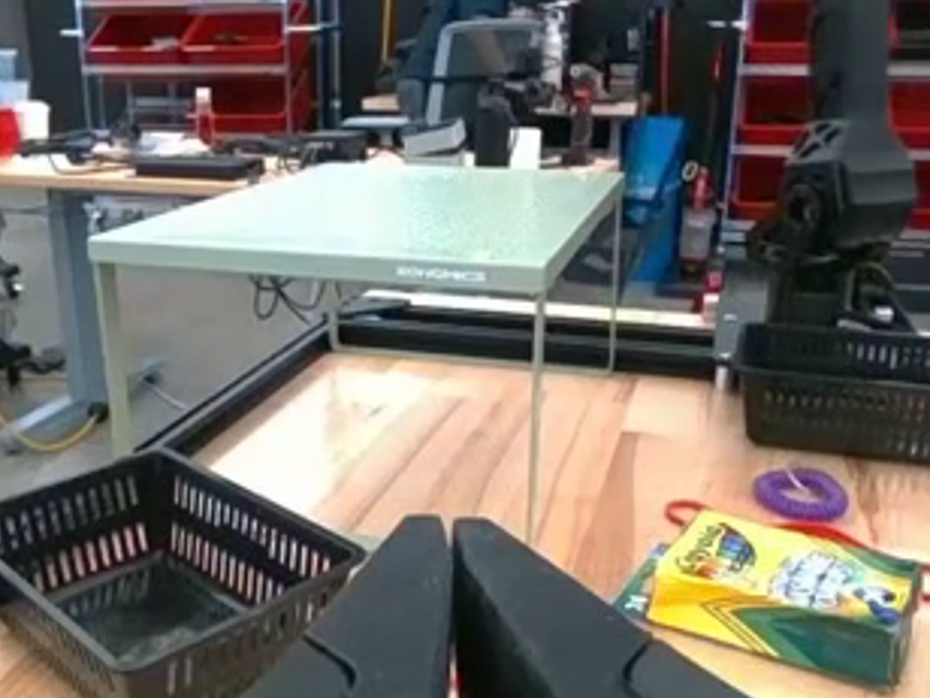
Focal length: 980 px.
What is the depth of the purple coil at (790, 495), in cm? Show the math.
Physical size ≈ 4.9 cm
Opposite edges: (756, 495), (846, 495)
Size in pixels = 846 − 756 = 90 px
Depth = focal length × physical size ÷ size in pixels = 980 × 4.9 ÷ 90 = 53.4 cm
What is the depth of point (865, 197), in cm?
63.7
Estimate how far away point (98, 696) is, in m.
0.36
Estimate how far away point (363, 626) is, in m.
0.08
